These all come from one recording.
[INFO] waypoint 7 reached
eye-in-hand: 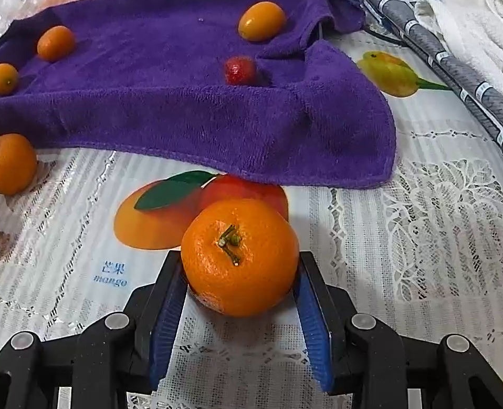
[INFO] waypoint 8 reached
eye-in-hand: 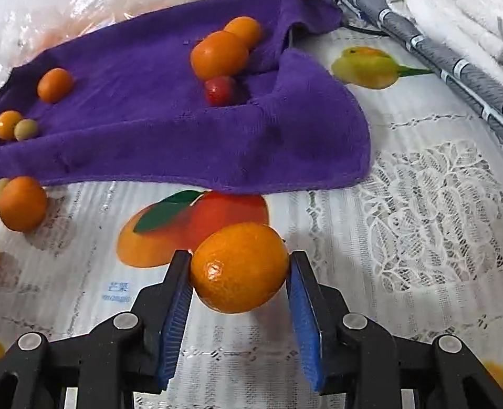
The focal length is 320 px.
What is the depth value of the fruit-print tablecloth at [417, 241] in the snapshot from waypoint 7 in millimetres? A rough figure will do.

132mm

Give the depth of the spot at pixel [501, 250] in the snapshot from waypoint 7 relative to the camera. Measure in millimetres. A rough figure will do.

122mm

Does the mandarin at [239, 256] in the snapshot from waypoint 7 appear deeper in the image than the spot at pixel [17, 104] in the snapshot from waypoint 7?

No

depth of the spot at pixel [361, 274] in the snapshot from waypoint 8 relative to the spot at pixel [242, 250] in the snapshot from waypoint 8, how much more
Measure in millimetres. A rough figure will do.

21mm

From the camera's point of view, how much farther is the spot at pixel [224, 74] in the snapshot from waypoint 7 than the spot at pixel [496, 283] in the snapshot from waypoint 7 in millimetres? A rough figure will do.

94mm

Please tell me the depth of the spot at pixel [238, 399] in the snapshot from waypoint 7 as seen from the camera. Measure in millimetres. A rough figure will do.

101mm

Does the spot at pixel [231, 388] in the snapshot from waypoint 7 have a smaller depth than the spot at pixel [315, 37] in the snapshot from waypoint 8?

Yes

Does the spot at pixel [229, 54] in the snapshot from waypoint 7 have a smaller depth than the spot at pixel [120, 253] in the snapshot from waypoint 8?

No

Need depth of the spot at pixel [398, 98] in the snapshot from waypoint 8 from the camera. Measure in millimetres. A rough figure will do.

187mm

